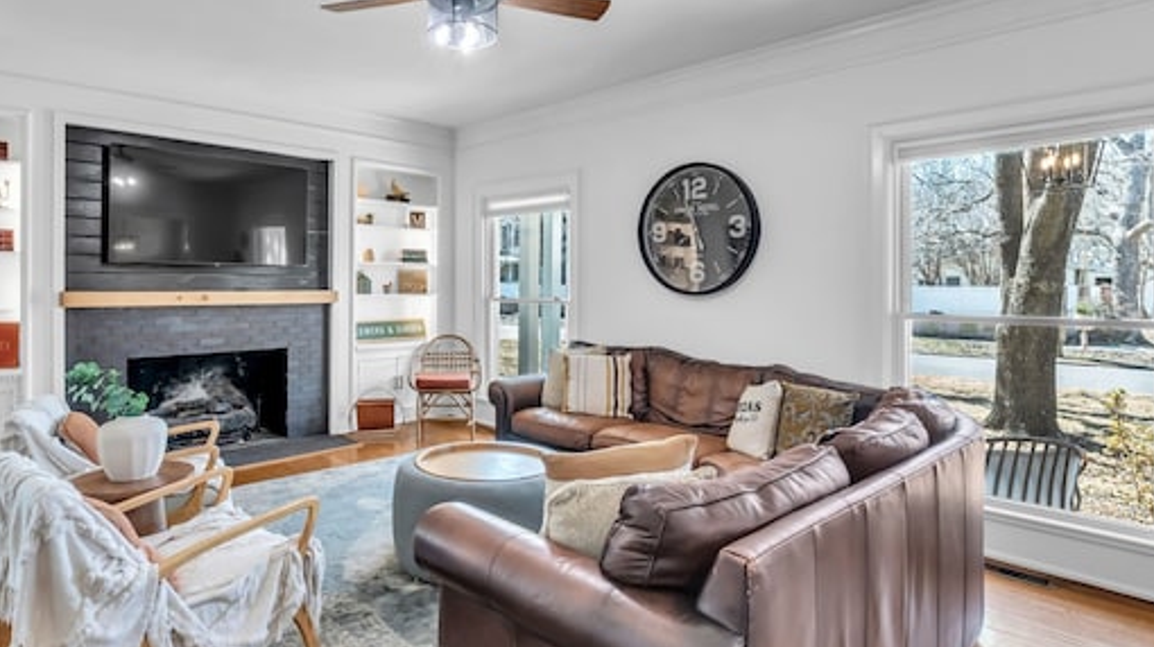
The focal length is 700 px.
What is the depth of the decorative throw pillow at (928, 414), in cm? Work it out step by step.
Edge pixels: (888, 389), (953, 431)
True span ≈ 28.8 cm
Span in the image = √((953 - 888)² + (431 - 389)²) = 77 px
Depth = focal length × true span / span in the image = 700 × 28.8 / 77 = 261.8 cm
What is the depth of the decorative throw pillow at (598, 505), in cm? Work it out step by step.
Edge pixels: (548, 492), (691, 478)
True span ≈ 37.5 cm
Span in the image = √((691 - 548)² + (492 - 478)²) = 144 px
Depth = focal length × true span / span in the image = 700 × 37.5 / 144 = 182.3 cm
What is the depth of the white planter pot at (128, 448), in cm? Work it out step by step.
Edge pixels: (96, 448), (166, 448)
True span ≈ 26.9 cm
Span in the image = 166 - 96 = 70 px
Depth = focal length × true span / span in the image = 700 × 26.9 / 70 = 269.0 cm
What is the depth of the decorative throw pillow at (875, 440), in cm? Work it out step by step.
Edge pixels: (842, 461), (920, 419)
True span ≈ 26.8 cm
Span in the image = √((920 - 842)² + (461 - 419)²) = 89 px
Depth = focal length × true span / span in the image = 700 × 26.8 / 89 = 210.8 cm
